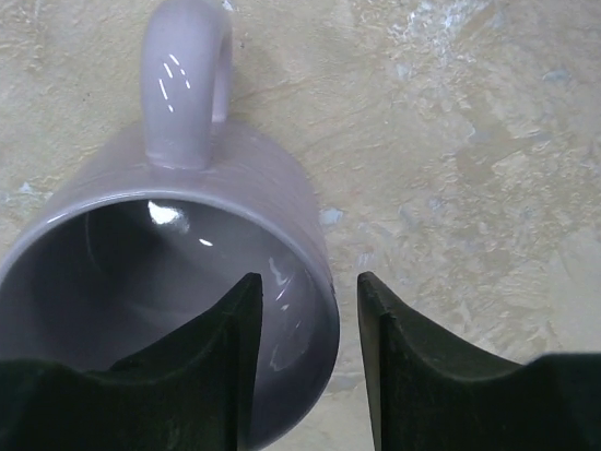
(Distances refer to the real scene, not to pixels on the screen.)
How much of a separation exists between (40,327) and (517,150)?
7.86 inches

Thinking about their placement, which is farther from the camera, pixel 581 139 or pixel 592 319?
pixel 592 319

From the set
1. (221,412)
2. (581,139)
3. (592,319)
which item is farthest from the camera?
(592,319)

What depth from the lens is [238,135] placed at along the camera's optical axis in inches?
5.81

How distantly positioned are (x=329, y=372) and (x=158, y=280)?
0.304 ft

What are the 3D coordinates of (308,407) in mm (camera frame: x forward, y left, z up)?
(126, -2, -54)

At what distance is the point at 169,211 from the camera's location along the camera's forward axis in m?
0.18

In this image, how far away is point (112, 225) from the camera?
0.567 feet

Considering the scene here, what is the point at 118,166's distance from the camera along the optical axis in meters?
0.11

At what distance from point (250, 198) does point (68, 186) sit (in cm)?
4.7

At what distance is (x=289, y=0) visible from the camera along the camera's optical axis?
0.534ft

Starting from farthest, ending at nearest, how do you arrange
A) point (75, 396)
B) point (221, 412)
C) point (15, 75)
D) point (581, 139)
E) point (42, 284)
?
point (581, 139) → point (15, 75) → point (42, 284) → point (221, 412) → point (75, 396)

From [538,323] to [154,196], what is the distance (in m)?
0.22

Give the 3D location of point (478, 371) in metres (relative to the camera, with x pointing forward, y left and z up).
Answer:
(0.040, -0.017, -0.014)

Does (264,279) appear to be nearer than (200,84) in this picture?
No

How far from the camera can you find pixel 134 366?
2.89 inches

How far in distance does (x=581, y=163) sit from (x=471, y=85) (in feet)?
0.23

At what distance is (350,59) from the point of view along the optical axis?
0.17 metres

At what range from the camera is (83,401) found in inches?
1.59

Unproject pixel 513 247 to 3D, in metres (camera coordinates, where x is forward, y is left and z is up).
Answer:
(0.214, -0.108, -0.011)

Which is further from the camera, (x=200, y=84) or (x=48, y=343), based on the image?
(x=48, y=343)

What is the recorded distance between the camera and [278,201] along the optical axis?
0.12 metres

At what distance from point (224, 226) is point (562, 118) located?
16.0 cm
